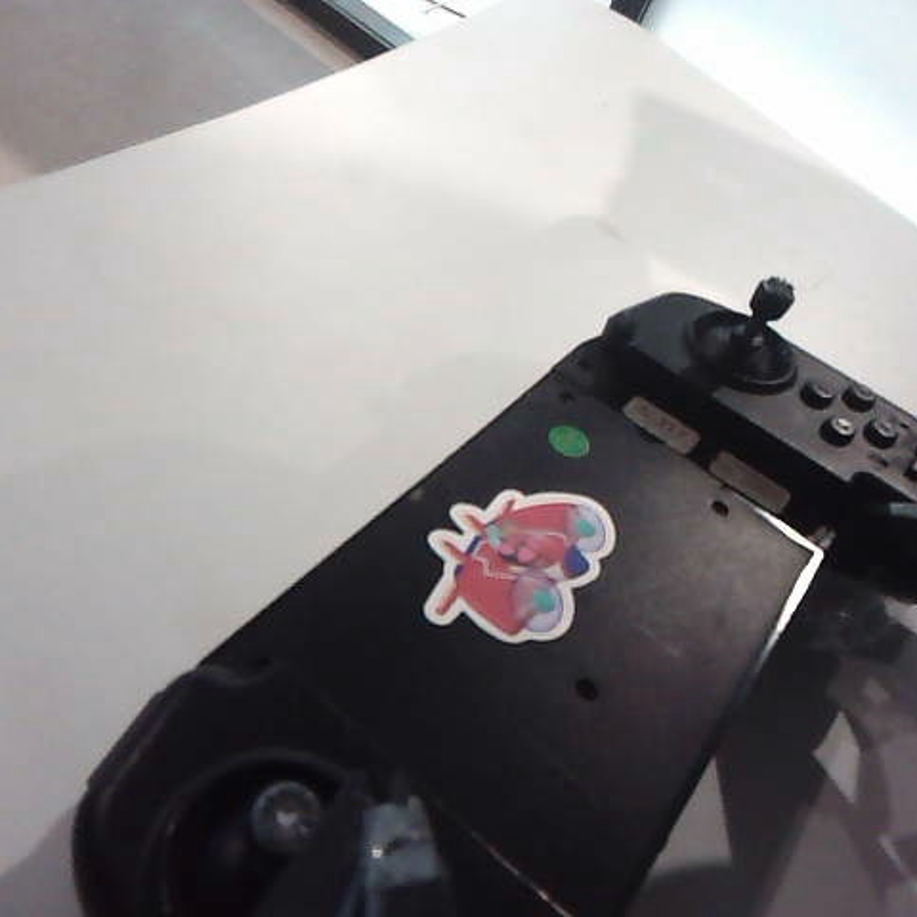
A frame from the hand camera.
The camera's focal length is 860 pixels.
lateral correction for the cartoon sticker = right
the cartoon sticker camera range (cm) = 18
